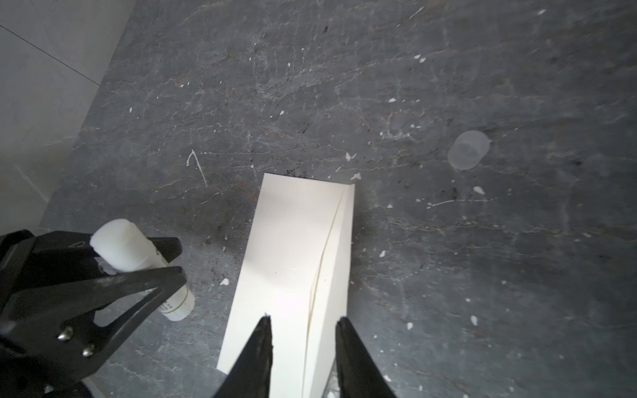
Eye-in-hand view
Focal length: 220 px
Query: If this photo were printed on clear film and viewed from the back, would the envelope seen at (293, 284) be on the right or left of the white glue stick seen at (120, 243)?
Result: left
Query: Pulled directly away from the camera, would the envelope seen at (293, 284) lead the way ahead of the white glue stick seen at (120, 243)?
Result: yes
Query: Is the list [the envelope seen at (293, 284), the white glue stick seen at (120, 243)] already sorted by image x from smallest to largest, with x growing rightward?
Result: no
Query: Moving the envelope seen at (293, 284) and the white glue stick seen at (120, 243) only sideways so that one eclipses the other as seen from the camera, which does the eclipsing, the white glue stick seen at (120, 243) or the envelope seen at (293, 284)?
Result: the white glue stick
